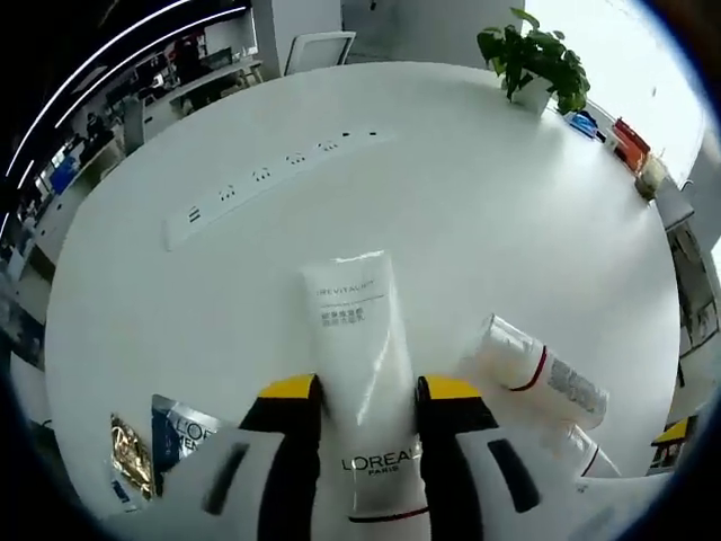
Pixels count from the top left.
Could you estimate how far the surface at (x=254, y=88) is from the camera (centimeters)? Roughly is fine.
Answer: 50 cm, roughly.
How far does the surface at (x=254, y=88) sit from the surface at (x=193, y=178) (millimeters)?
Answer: The distance is about 511 mm.
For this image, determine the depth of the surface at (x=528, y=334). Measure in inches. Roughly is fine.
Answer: Roughly 5 in from the viewpoint.
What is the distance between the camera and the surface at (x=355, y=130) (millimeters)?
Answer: Roughly 279 mm.
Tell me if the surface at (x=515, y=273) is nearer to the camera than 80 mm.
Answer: no
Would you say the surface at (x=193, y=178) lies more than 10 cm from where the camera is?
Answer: yes
